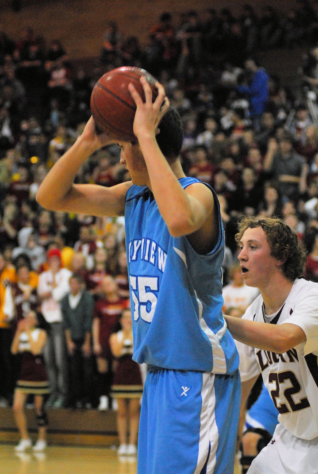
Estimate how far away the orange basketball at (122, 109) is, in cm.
441.0
